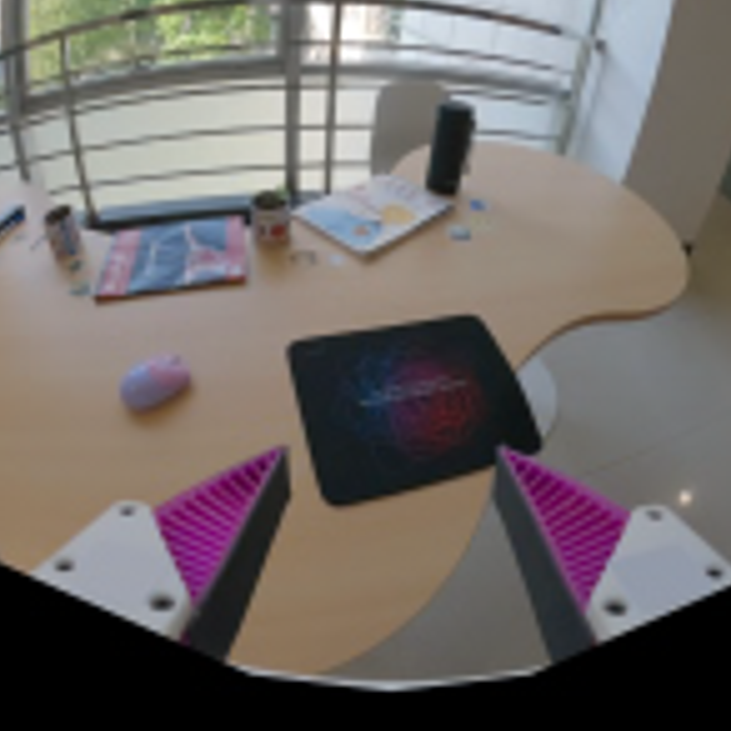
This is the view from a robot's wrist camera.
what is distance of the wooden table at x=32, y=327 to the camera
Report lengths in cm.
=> 57.9 cm
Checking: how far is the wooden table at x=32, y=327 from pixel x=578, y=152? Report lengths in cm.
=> 252.2 cm
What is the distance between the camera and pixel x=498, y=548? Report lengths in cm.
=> 117.5 cm
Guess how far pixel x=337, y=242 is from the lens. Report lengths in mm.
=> 771 mm
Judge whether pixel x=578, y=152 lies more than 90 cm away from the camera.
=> Yes
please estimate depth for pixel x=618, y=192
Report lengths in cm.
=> 107.5 cm
